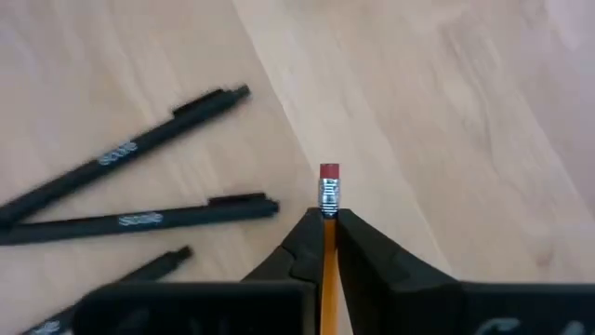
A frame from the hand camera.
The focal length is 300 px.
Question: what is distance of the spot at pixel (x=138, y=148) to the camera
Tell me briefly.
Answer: 15.3 cm from the camera.

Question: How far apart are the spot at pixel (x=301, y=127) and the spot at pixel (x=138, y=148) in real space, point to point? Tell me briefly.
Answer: approx 8.6 cm

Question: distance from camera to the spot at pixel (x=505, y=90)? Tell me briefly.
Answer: That's 18.7 cm.

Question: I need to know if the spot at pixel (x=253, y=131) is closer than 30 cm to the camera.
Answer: yes

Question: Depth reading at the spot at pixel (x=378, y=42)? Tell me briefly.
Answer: Approximately 18.2 cm.

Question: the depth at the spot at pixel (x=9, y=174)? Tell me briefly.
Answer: Depth: 15.0 cm.

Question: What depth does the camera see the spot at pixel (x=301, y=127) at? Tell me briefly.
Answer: Looks like 17.0 cm.

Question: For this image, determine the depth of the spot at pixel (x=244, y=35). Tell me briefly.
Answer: The camera is 17.4 cm from the spot at pixel (x=244, y=35).

